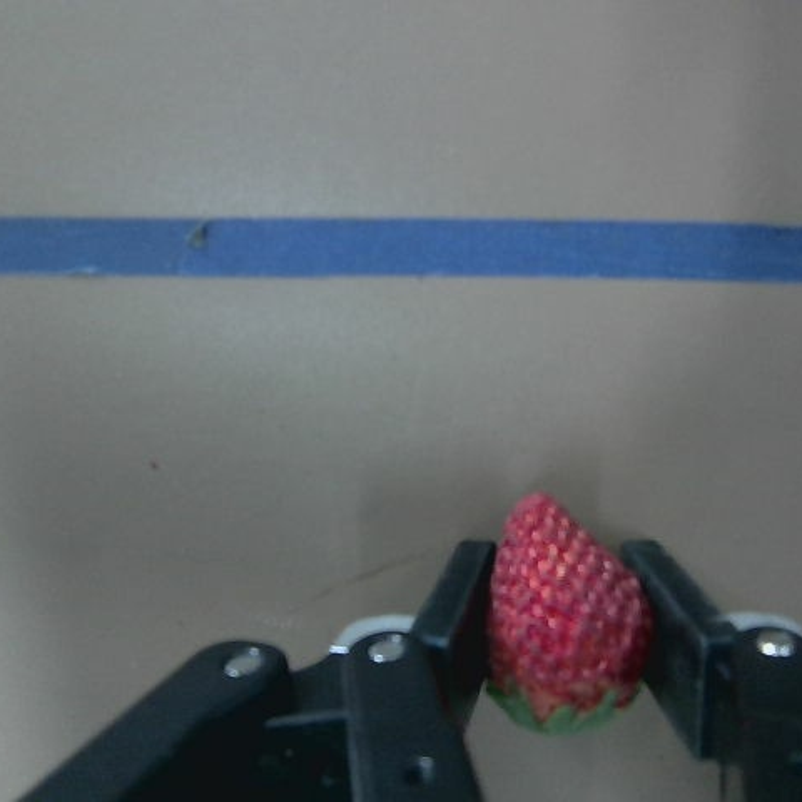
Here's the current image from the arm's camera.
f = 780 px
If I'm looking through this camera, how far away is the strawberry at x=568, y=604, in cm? 12.8 cm
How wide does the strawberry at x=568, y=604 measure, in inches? 1.1 in
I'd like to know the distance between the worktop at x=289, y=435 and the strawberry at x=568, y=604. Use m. 0.059 m
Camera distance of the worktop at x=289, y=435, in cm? 14.4 cm
